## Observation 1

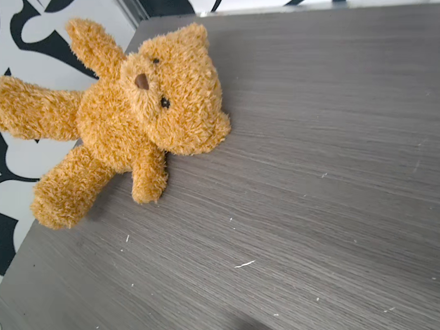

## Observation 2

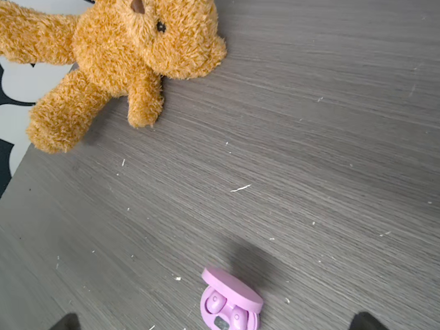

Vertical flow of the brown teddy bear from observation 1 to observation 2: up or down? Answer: up
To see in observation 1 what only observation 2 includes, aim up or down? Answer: down
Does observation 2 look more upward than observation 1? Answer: no
